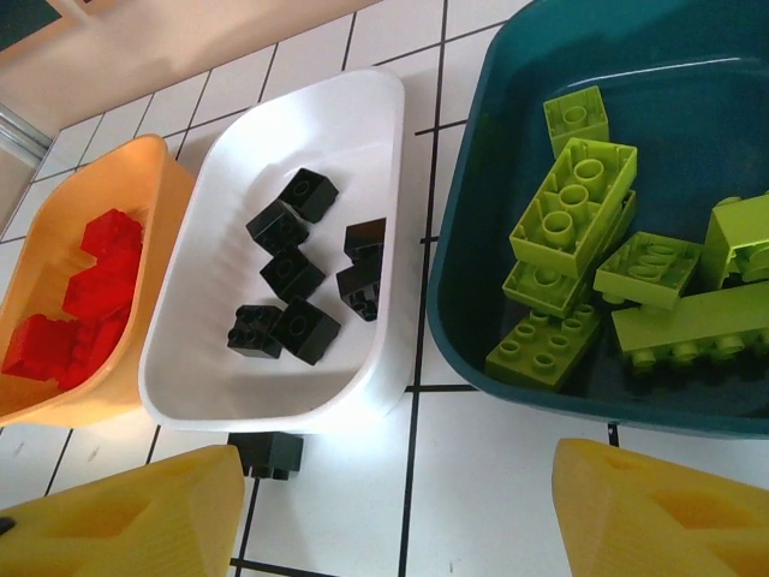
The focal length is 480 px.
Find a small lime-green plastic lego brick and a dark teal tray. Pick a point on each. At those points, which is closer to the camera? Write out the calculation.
Small lime-green plastic lego brick: at (559, 233), depth ~ 20.9 cm
Dark teal tray: at (679, 66), depth ~ 28.1 cm
Depths: 20.9 < 28.1
Closer to the camera: small lime-green plastic lego brick
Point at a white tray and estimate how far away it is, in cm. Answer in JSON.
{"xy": [338, 129], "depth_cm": 36.5}
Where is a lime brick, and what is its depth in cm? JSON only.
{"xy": [653, 267], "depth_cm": 20.8}
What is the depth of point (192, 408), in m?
0.28
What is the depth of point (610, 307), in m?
0.24
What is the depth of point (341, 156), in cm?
37.9
